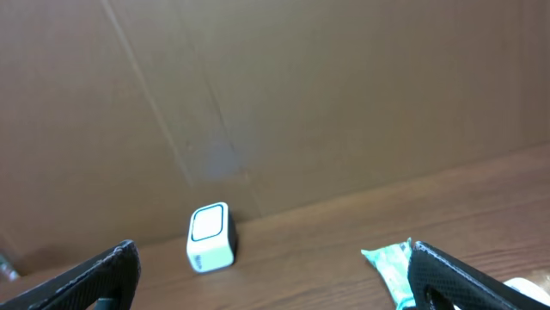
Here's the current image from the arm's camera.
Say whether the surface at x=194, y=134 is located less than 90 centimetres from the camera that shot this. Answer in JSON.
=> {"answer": true}
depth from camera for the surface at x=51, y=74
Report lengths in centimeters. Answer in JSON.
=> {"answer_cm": 64}
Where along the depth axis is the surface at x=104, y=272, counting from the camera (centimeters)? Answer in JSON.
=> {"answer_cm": 8}
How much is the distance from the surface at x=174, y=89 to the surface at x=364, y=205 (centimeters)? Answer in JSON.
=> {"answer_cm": 49}
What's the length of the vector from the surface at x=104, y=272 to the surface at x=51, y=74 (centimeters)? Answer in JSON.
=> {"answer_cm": 76}
